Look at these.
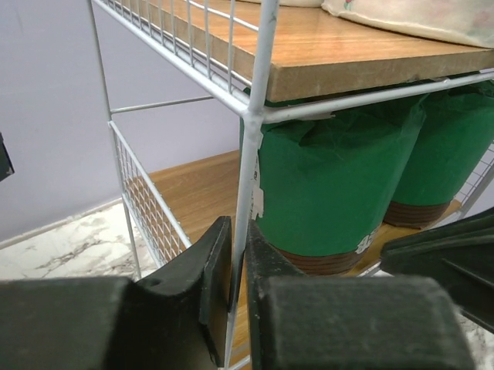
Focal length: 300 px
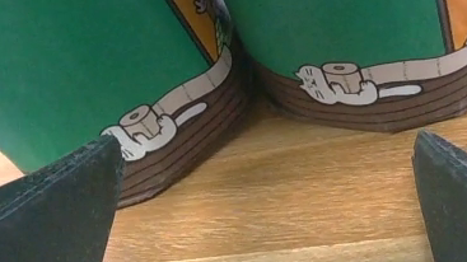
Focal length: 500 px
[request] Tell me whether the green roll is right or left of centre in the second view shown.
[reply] left
